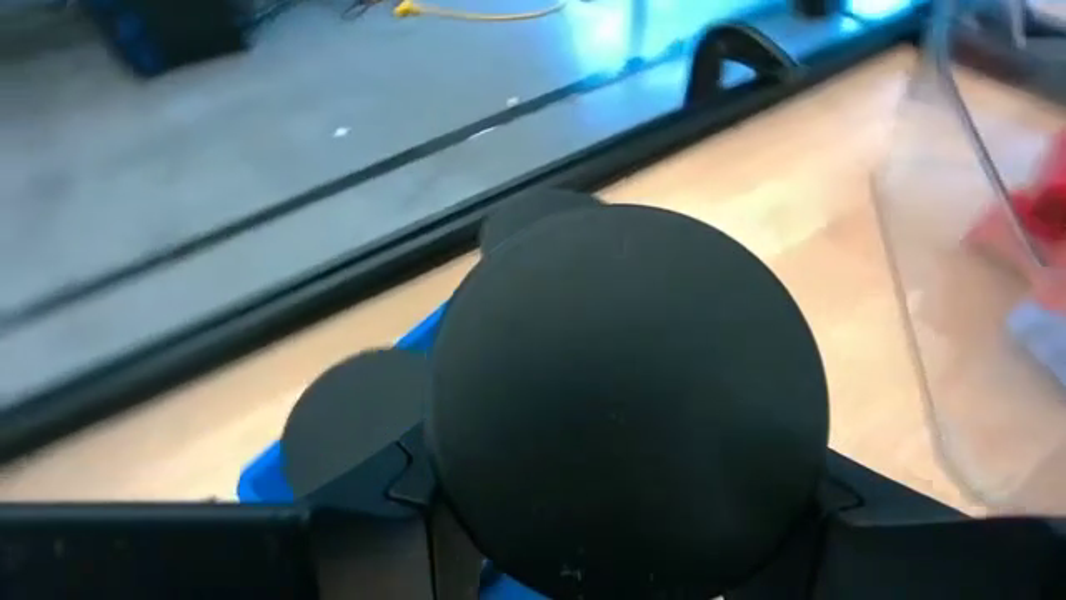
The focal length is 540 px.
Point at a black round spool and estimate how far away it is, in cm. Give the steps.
Pixel: (627, 422)
Edge pixels: (430, 403), (826, 403)
Size in pixels = 826 − 430 = 396 px
True size ≈ 4.6 cm
Depth = focal length × true size ÷ size in pixels = 540 × 4.6 ÷ 396 = 6.3 cm
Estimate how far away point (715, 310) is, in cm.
6.4
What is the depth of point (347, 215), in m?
1.59
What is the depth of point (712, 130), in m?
0.36
